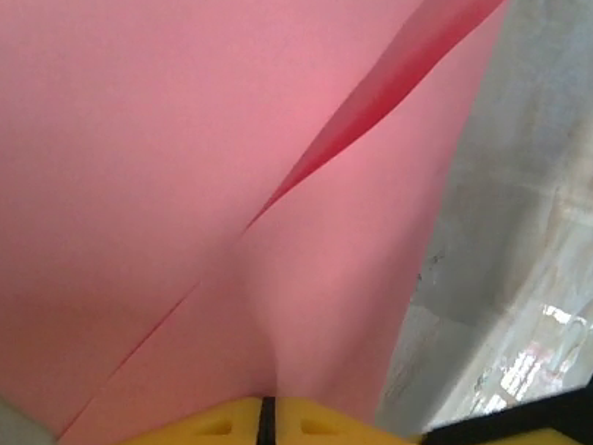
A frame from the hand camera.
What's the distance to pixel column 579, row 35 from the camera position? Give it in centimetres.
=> 14.9 cm
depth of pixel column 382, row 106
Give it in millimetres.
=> 93 mm
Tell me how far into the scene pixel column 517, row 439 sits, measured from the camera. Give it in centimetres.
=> 11.1 cm
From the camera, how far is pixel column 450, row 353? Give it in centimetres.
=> 15.1 cm
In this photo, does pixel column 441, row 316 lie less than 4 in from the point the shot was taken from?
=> no
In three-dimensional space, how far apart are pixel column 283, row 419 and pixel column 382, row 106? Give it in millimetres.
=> 50 mm
